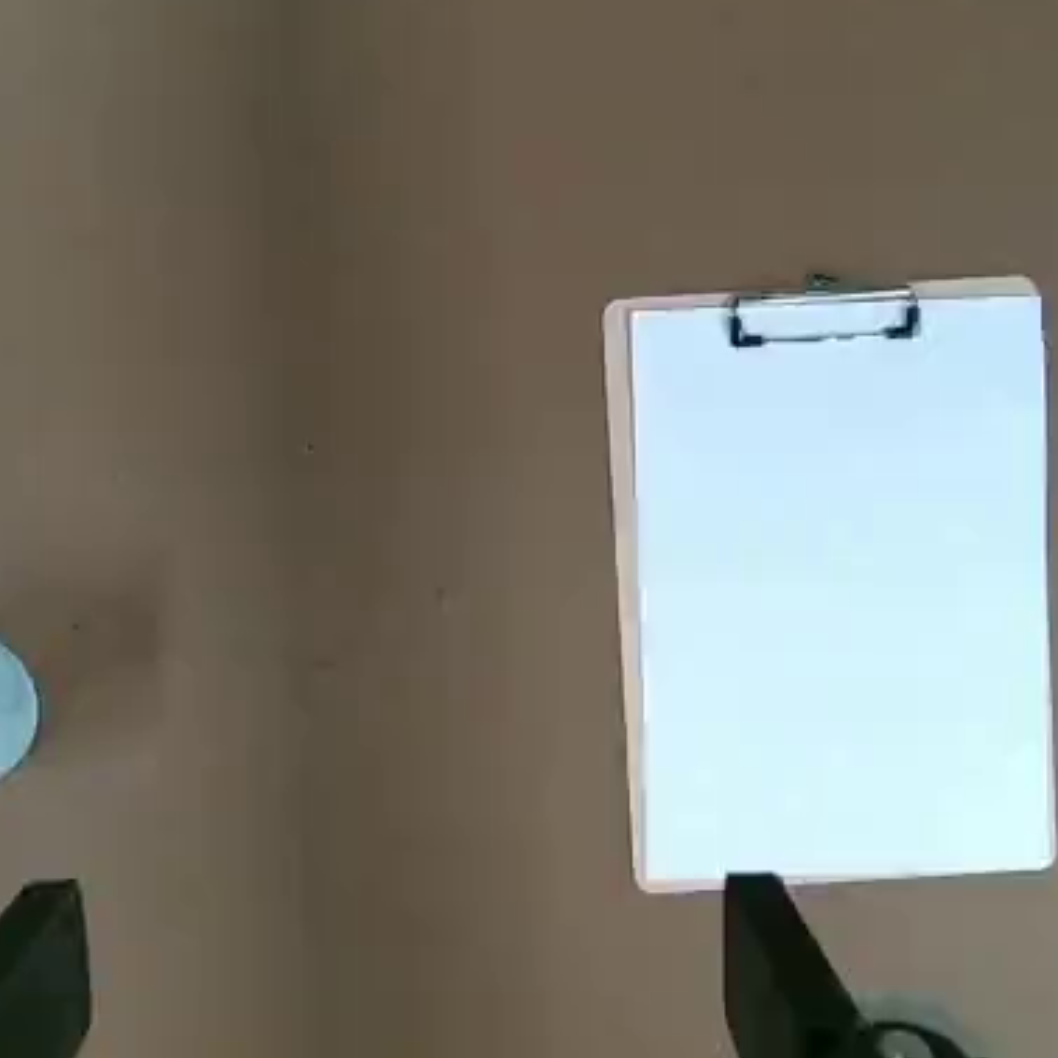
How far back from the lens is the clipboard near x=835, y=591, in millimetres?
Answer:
Looks like 565 mm.
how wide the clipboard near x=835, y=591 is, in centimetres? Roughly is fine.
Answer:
I'd say 22 cm.
